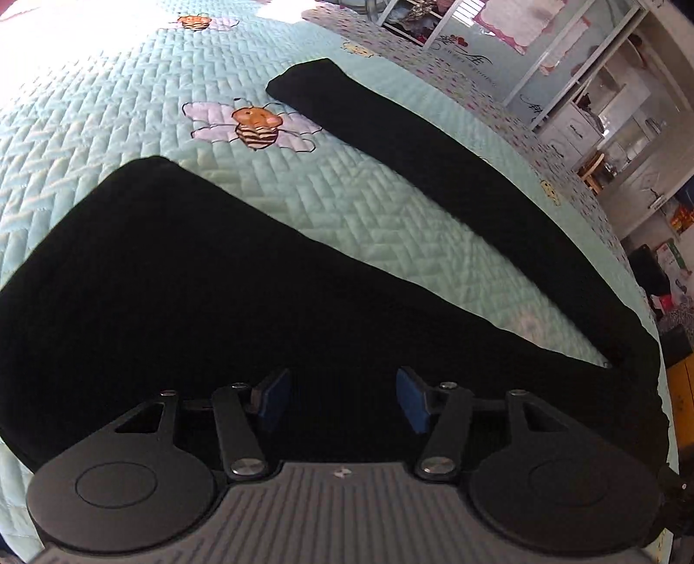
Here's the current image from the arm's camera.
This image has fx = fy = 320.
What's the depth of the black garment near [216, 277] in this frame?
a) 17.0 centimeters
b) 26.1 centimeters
a)
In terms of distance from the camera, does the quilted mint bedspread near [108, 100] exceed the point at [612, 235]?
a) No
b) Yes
a)
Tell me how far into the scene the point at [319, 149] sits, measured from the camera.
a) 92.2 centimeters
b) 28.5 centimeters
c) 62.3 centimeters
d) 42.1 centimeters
b)
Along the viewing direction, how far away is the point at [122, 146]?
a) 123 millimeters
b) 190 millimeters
b)
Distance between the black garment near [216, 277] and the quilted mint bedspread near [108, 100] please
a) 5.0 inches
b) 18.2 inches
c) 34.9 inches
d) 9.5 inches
d)
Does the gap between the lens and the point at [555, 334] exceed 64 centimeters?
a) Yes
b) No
b)
